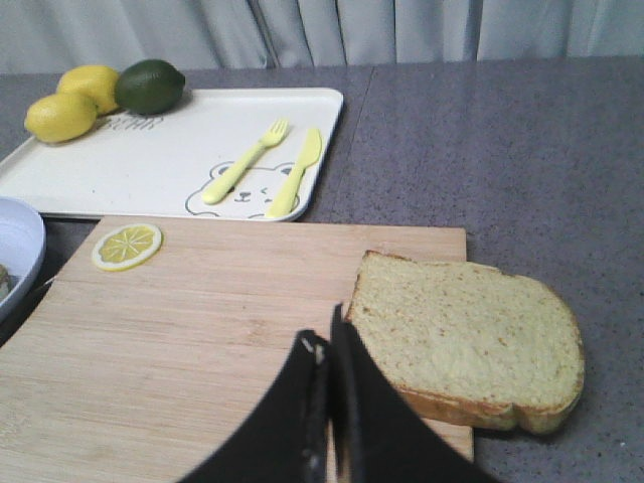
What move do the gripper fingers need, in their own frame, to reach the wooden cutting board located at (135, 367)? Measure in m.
left by 0.127 metres, then down by 0.133 metres, then forward by 0.182 metres
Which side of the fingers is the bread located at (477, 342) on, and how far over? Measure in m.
right by 0.091 metres
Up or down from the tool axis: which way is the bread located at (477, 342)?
down
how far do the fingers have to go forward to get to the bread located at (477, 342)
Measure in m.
0.159 metres
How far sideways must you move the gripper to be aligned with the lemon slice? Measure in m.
left by 0.167 metres
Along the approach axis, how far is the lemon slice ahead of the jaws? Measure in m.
0.293 metres
